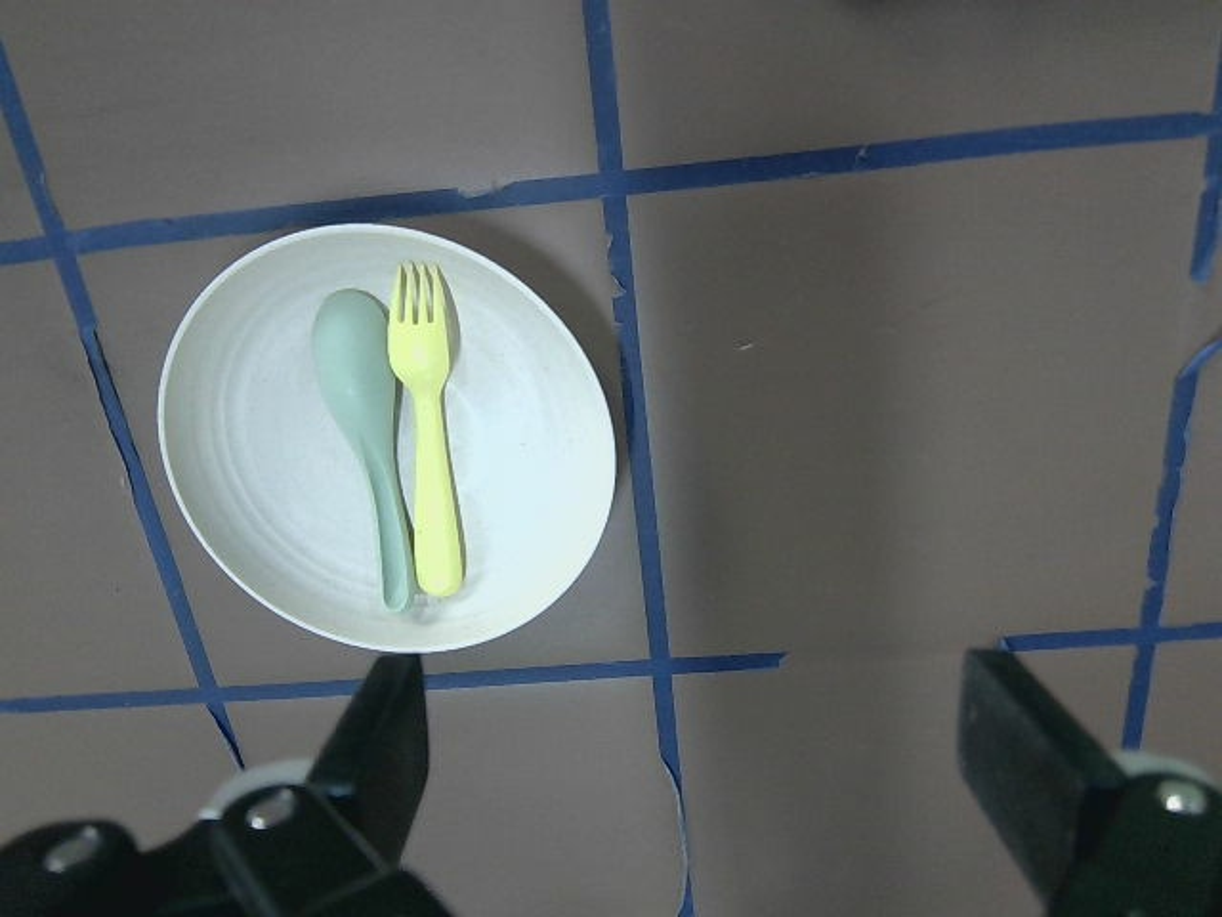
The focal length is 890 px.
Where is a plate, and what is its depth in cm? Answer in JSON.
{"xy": [270, 486], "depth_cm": 41.6}
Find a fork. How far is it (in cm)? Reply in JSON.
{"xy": [417, 339], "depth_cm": 37.4}
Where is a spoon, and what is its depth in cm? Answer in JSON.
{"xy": [350, 325], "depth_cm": 37.7}
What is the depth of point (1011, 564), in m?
0.425
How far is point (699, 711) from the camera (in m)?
0.466
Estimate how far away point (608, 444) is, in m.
0.386
